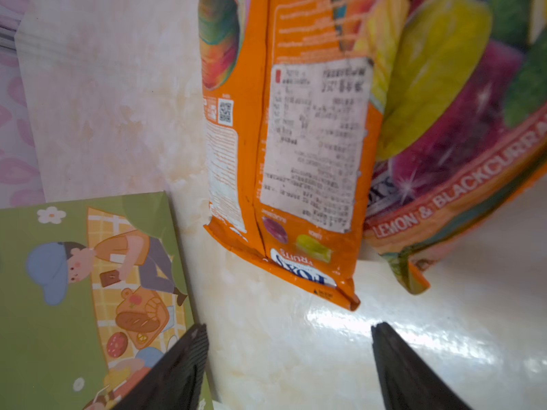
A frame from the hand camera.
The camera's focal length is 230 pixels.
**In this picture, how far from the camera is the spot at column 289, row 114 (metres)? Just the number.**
0.098

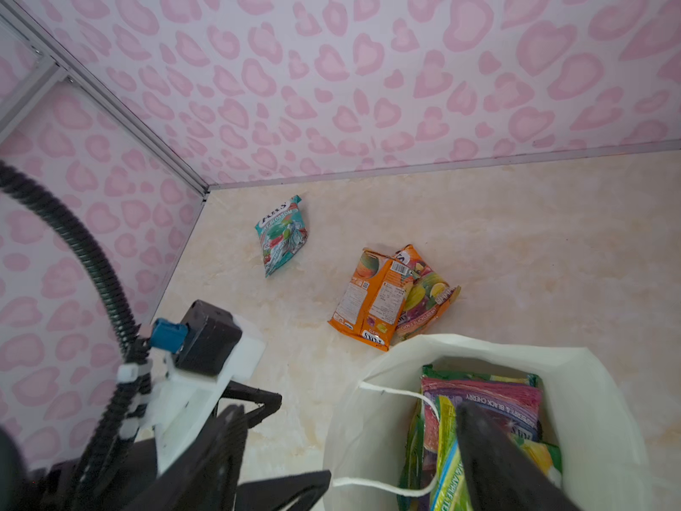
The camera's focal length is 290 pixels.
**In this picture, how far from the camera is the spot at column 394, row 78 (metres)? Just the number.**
0.514

